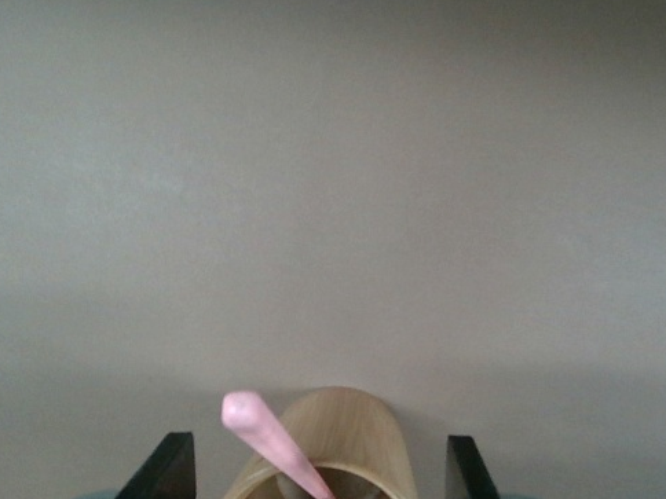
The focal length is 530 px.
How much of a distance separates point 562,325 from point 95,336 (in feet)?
0.902

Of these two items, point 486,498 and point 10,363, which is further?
point 10,363

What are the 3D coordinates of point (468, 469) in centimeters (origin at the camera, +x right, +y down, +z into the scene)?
(3.3, 5.4, 12.8)

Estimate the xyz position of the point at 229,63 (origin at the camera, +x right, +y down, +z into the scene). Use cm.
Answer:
(-6.1, -11.1, 32.2)

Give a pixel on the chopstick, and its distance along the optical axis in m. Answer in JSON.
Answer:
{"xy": [278, 451], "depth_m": 0.128}

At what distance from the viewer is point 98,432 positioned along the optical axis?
0.320m

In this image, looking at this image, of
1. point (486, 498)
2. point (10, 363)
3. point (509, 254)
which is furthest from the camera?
point (10, 363)

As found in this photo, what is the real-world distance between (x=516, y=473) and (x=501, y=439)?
0.86 inches

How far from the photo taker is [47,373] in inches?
12.73

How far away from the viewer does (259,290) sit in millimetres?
315

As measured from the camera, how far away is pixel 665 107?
301mm

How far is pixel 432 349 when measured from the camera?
0.306m

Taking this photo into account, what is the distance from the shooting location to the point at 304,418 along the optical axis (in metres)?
0.248

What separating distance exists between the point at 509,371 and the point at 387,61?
7.71 inches

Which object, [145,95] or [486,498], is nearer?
[486,498]

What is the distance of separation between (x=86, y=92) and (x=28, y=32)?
0.171ft

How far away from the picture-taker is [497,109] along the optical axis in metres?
0.309

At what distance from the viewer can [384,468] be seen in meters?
0.195
